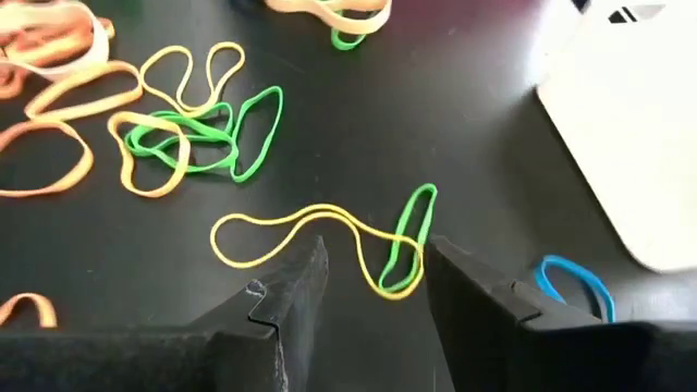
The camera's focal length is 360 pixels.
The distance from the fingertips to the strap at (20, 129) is 0.260 m.
